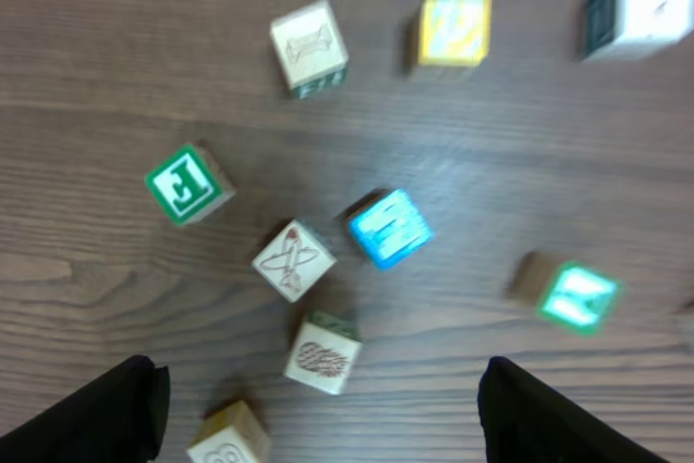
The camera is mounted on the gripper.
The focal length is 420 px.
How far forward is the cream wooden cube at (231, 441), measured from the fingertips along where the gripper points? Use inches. 3.0 in.
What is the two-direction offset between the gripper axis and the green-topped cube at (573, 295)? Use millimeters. Right 130 mm, down 44 mm.
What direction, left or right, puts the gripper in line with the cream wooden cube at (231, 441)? Left.
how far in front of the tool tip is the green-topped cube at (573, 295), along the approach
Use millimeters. 97 mm.
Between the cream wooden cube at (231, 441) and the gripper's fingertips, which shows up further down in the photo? The cream wooden cube at (231, 441).
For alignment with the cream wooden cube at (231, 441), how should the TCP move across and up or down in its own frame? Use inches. Left 1.5 in, down 4.8 in.
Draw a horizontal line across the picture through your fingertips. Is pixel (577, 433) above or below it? Below.
